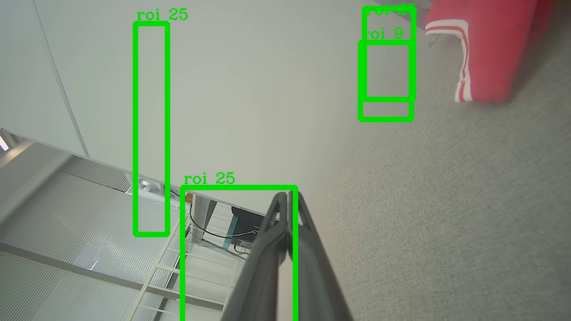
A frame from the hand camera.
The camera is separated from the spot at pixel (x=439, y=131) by two hundred forty-one millimetres.
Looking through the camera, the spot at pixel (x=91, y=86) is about six hundred seventy-five millimetres away.
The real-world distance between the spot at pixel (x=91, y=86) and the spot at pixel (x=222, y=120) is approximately four hundred twenty-eight millimetres.
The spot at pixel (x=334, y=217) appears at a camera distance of four hundred twenty-two millimetres.
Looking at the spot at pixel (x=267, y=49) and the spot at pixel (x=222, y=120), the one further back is the spot at pixel (x=222, y=120).
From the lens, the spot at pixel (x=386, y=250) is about two hundred forty-seven millimetres away.
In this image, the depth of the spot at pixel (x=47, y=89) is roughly six hundred sixty millimetres.
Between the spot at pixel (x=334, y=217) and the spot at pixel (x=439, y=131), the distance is two hundred forty-two millimetres.
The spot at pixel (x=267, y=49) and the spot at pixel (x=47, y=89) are seven hundred thirteen millimetres apart.
